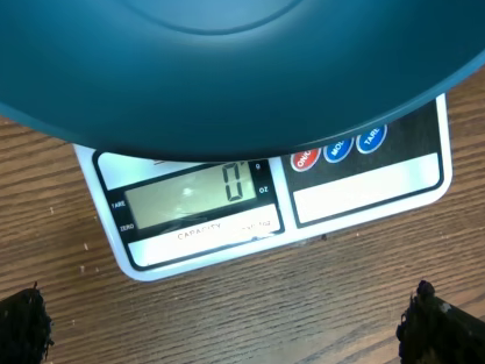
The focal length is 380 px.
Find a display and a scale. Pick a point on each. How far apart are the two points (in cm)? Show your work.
Display: at (215, 187), depth: about 15.8 cm
Scale: at (192, 214), depth: about 16.0 cm
Gap in the image plane: about 1.5 cm
Depth gap = 16.0 - 15.8 = 0.2 cm
Total distance = sqrt(gap in the image plane^2 + depth gap^2) = sqrt(1.5^2 + 0.2^2) = 1.5 cm
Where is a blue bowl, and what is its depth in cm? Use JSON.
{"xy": [161, 63], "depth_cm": 13.0}
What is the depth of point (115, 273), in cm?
17.8
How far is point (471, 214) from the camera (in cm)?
18.4
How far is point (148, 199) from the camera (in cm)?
15.6
